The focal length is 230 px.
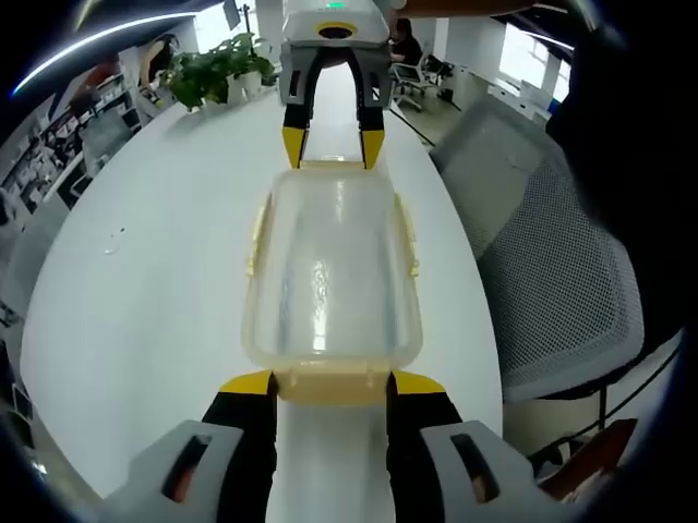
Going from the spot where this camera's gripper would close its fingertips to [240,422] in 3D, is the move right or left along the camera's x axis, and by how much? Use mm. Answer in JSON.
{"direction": "left", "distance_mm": 33}

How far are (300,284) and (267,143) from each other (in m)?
0.36

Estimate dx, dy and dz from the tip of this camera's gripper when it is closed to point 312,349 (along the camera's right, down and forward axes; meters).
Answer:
(-0.019, 0.013, 0.038)

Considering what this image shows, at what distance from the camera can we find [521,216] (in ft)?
0.75

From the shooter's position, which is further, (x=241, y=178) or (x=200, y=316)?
(x=241, y=178)

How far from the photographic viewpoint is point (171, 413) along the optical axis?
151 millimetres

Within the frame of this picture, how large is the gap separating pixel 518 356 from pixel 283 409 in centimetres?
24.7

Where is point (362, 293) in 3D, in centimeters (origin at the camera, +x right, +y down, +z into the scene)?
(1.7, 2.4, 18.6)

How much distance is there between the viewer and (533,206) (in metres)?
0.21

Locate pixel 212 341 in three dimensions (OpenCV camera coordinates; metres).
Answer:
(-0.132, 0.079, 0.199)

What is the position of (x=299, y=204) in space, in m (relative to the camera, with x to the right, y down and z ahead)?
(-0.038, -0.053, 0.200)

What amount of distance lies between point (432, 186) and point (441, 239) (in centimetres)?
10.9

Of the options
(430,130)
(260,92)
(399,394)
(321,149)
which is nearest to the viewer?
(399,394)

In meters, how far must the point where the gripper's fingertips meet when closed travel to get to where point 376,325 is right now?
0.06

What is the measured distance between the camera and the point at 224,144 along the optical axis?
1.382 feet

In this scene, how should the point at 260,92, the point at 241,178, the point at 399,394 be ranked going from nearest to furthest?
the point at 399,394
the point at 241,178
the point at 260,92

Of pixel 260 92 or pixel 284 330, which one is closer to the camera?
pixel 284 330

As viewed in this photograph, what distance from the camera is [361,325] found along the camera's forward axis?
175mm

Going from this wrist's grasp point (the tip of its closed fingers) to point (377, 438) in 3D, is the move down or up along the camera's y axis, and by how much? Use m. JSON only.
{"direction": "down", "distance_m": 0.098}

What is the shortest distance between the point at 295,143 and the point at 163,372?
27.5cm

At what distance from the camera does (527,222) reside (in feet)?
0.72

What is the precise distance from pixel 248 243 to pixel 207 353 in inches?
5.44

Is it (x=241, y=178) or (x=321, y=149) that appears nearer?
(x=241, y=178)

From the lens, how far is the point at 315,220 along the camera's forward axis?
202mm

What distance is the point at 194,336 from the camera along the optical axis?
0.20 meters

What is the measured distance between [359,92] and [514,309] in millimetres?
285

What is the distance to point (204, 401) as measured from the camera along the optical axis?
16.5cm
